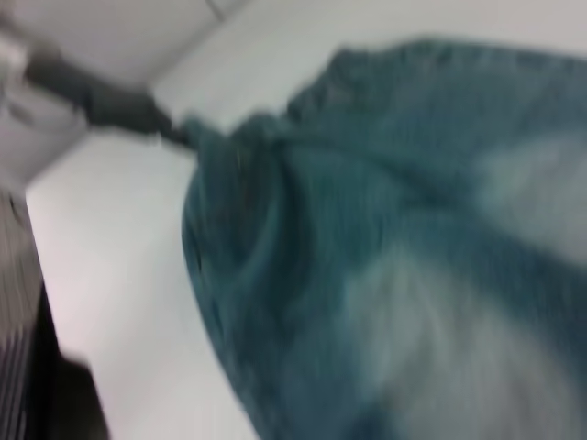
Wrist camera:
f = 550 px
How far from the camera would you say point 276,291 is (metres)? 0.446 m
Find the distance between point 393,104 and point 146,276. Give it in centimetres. 30.9 cm
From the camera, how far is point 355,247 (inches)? 16.9 in
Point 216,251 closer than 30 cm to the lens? no
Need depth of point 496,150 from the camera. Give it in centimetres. 43.5 cm
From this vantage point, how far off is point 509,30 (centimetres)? 53.1 cm
